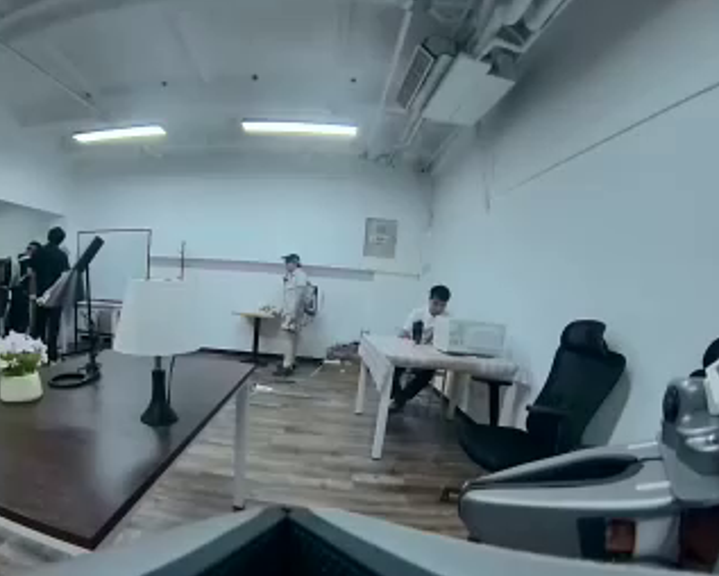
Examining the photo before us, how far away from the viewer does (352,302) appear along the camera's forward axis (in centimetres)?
478.7

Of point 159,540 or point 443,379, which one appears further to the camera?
point 443,379

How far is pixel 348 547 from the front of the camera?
0.072 metres

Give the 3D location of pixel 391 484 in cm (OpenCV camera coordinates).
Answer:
(22.8, 114.9, 185.6)

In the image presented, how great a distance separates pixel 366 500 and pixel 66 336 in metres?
4.261

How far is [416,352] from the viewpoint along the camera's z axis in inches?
91.78

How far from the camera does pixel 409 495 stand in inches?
68.72

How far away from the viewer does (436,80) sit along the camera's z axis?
8.653 ft

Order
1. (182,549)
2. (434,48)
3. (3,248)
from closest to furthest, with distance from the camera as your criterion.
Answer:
1. (182,549)
2. (434,48)
3. (3,248)

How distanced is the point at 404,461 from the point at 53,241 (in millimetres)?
4338

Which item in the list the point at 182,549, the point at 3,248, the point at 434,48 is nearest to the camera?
the point at 182,549

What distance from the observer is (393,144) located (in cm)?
446.1

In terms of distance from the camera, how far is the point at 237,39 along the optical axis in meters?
2.733

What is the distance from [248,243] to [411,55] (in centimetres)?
298.0

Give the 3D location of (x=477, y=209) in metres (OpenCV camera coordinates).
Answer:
(1.174, -0.780, 3.452)

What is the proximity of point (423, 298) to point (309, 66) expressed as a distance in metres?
3.161

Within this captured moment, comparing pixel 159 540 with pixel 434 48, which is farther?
pixel 434 48

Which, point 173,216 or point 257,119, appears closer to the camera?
point 257,119

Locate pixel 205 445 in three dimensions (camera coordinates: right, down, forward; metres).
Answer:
(-0.986, 1.033, 1.924)

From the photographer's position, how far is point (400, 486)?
1.833 meters

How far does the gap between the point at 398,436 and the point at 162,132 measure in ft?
12.762

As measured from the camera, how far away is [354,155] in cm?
474.2

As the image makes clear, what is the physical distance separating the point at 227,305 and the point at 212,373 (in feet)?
11.480
